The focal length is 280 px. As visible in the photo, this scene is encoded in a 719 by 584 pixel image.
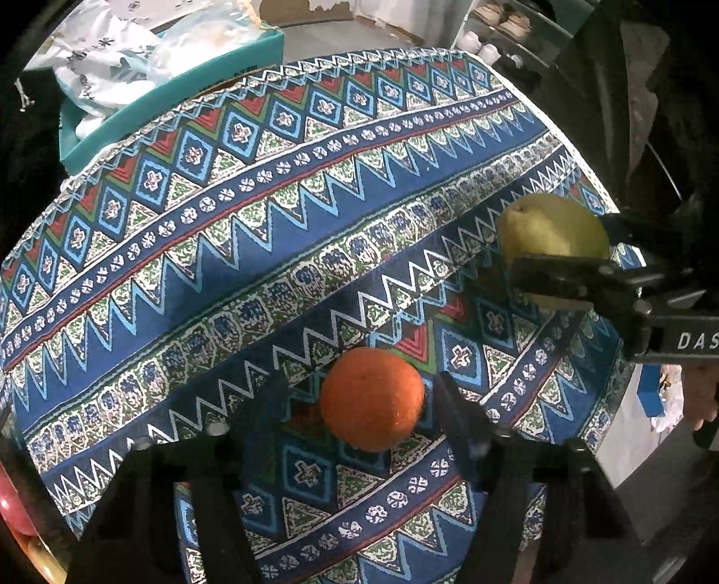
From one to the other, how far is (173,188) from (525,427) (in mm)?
269

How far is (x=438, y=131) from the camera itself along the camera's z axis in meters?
0.201

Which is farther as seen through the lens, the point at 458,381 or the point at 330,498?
the point at 458,381

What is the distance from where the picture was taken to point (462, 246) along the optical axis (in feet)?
0.574

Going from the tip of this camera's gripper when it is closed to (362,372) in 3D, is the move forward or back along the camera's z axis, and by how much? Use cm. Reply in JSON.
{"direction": "back", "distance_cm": 2.6}

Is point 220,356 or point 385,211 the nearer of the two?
point 220,356

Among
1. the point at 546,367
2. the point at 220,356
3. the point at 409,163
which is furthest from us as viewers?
the point at 409,163

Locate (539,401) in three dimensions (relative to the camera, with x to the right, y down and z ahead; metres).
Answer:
(0.116, 0.063, 0.139)

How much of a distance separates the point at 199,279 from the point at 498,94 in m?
0.356

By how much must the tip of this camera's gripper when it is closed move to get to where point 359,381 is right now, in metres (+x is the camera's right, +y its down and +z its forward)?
(0.001, -0.005, -0.027)

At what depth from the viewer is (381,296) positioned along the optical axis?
0.156 m

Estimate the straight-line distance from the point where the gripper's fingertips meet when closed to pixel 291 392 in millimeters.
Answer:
35

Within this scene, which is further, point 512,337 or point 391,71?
point 391,71

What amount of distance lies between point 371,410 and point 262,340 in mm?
70

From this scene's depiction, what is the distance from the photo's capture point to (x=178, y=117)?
13.3 centimetres

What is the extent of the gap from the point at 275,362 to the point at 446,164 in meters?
0.191

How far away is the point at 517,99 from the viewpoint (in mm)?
220

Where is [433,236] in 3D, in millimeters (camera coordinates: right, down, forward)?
(50, -44, 173)

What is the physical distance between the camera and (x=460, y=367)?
0.148 m

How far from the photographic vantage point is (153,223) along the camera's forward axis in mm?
135

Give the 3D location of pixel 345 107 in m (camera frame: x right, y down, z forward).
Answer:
(-0.010, -0.161, 0.185)

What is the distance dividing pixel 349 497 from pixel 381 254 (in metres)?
0.139

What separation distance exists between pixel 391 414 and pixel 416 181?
159mm

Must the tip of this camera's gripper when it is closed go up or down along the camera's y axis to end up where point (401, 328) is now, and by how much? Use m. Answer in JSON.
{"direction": "up", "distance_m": 0.021}

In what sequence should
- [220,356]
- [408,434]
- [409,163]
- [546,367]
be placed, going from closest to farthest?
[408,434], [220,356], [546,367], [409,163]

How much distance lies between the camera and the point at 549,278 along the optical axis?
9.4 centimetres

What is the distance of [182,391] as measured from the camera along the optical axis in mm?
118
